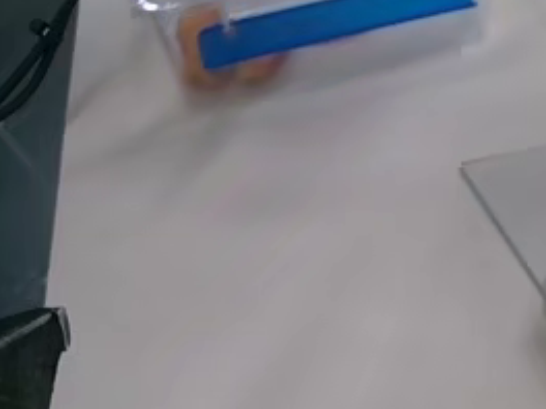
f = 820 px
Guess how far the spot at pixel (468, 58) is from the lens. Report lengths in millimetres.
452
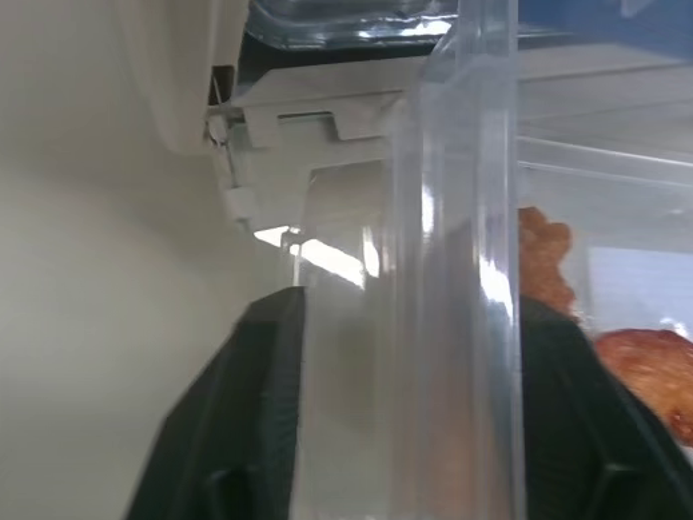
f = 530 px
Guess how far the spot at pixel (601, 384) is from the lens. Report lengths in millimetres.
67
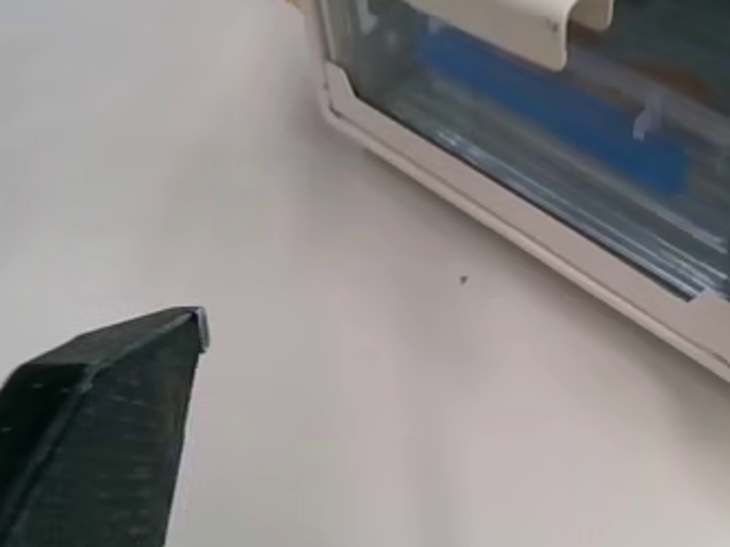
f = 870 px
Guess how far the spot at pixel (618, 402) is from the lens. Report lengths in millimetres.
333
